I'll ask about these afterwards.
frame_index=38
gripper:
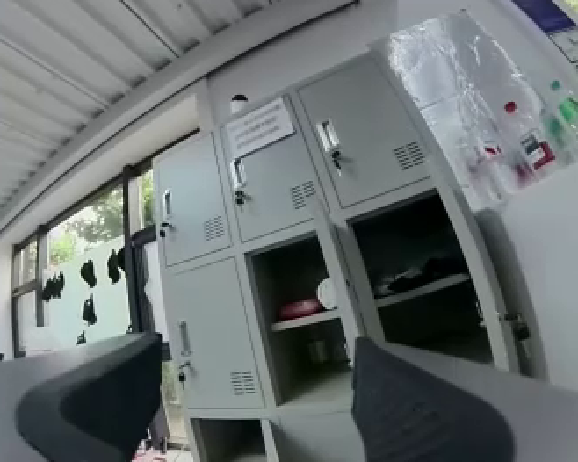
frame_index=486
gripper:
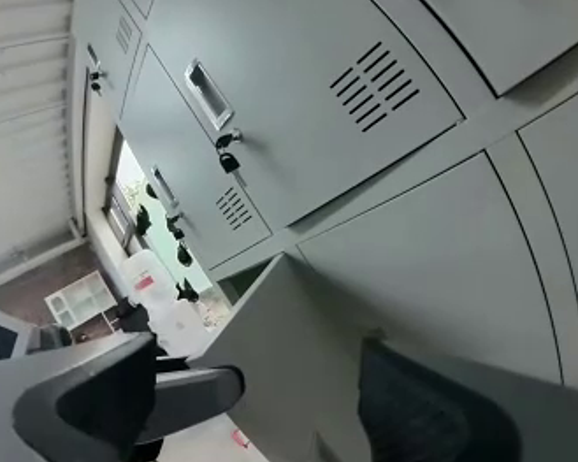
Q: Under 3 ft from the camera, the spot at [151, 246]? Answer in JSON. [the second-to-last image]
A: {"estimate": false}
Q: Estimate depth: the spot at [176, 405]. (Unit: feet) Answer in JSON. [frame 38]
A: {"estimate_ft": 5.1}
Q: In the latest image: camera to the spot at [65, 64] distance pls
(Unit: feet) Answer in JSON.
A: {"estimate_ft": 4.6}
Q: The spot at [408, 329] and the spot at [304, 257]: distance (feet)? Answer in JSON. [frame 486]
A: {"estimate_ft": 0.6}
